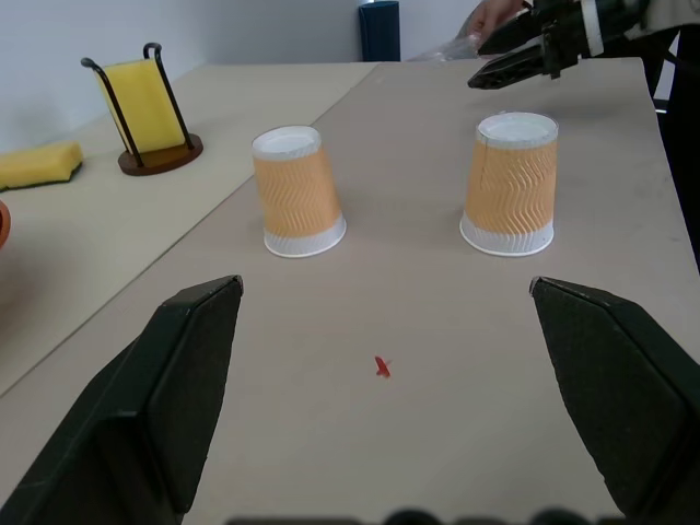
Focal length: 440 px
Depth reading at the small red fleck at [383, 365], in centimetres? 24.8 centimeters
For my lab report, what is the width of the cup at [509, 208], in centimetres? 5.7 centimeters
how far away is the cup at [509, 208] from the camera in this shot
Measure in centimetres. 29.4 centimeters
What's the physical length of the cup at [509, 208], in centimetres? 10.0 centimeters
